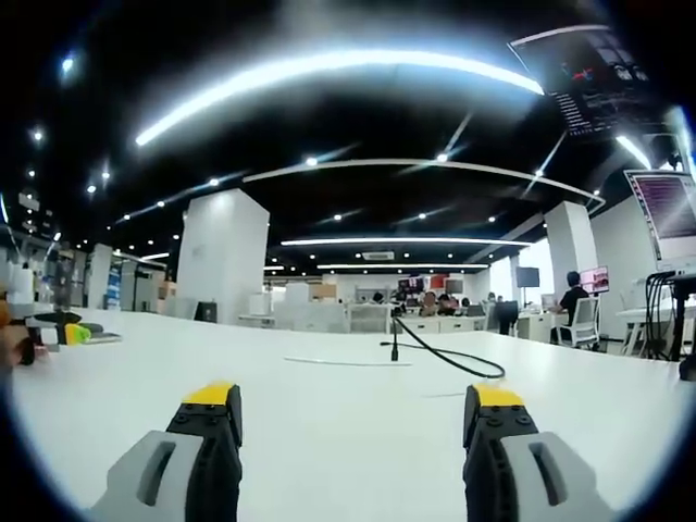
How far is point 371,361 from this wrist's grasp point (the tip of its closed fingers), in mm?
415

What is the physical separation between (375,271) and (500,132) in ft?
14.256

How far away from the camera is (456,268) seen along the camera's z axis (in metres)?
5.642

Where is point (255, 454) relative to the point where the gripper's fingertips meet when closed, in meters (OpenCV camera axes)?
(-0.092, 0.095, 0.011)

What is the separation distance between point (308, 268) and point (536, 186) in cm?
526.7

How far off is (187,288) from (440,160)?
3861 mm

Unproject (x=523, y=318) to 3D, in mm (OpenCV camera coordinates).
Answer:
(2107, 510, 2201)

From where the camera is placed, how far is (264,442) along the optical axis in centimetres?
16.1

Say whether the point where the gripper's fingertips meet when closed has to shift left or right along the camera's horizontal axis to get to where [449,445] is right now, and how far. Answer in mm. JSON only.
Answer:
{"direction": "right", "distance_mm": 78}

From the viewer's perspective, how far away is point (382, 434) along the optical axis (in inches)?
7.49

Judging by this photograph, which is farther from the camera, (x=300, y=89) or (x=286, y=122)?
(x=286, y=122)

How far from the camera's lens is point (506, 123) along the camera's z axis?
184.1cm

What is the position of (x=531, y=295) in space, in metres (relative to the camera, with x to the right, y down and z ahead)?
(4.985, 0.524, 4.927)

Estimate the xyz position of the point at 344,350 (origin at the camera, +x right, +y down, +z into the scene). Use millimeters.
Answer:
(-20, 222, 661)

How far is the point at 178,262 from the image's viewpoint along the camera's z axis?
2.837m

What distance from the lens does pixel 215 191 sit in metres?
3.087

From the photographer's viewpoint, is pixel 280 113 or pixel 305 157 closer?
pixel 280 113

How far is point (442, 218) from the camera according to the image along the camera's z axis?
4644 millimetres

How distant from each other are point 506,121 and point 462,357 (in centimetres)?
290.7

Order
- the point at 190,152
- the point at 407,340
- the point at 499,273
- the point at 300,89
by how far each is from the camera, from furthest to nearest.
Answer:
1. the point at 499,273
2. the point at 190,152
3. the point at 300,89
4. the point at 407,340

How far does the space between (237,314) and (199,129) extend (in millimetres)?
2610

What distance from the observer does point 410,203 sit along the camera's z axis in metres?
4.195

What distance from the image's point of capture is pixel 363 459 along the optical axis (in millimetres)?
147

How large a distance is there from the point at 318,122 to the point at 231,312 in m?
2.666

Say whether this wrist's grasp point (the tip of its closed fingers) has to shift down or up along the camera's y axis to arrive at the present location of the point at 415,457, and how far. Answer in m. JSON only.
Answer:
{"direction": "down", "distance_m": 0.097}

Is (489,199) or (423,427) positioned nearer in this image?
(423,427)

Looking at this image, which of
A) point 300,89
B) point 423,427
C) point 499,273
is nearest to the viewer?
point 423,427
